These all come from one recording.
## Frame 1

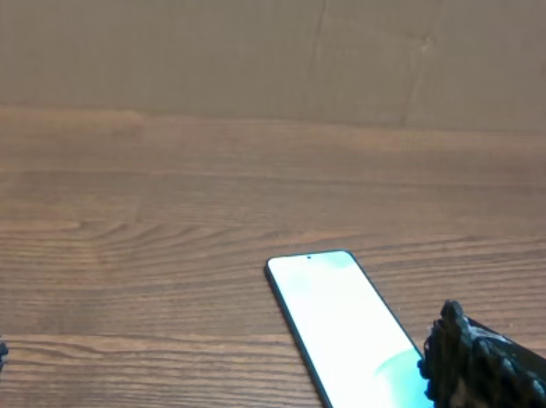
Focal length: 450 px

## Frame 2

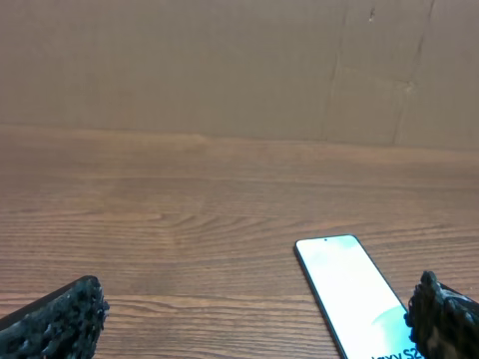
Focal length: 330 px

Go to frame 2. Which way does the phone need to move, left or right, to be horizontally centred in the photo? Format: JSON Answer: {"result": "left"}
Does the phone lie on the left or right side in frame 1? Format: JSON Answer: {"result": "right"}
